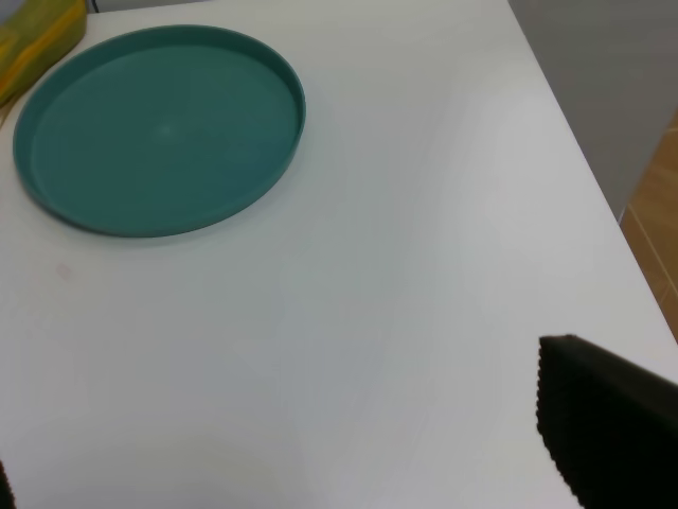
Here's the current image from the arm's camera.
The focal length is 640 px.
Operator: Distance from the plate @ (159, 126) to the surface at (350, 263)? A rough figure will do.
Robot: 18 cm
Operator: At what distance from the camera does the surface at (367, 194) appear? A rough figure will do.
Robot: 41 cm
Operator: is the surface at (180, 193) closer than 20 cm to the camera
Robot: No
